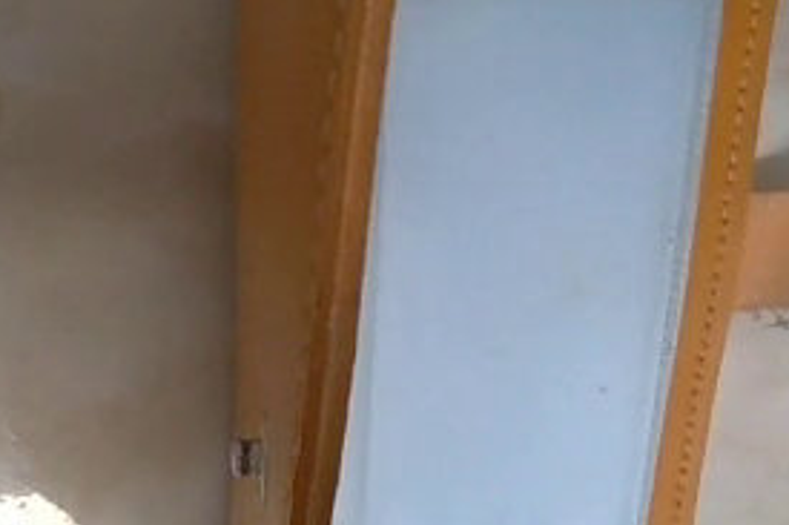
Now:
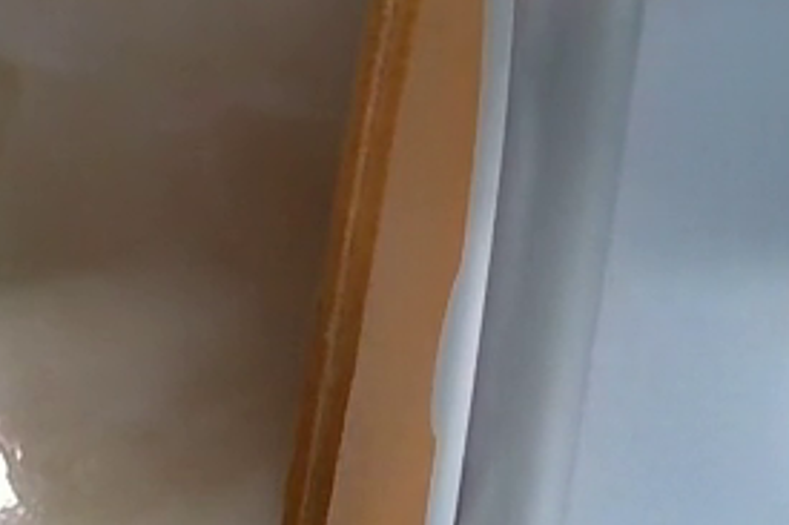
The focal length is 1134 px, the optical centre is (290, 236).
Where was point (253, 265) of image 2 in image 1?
[211, 259]
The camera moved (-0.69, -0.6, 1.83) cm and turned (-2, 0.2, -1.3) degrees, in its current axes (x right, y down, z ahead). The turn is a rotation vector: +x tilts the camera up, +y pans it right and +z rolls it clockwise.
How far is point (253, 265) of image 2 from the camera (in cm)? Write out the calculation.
Match in image 1: (211, 259)
Lens distortion: small
Corrected for the turn = (211, 259) rotated by (2, -0.2, 1.3) degrees = (207, 218)
Shift in y = 218 - 265 = -47 px
Pixels from centre = 218 - 236 = -18 px
Depth = (focal length · move down - pixels from centre · move ahead) / shift = (1134 · (-0.6) - (-18) · 1.83) / (-47) = (-680.4 - (-32.94)) / (-47) = -647.46 / (-47) = 13.8 cm
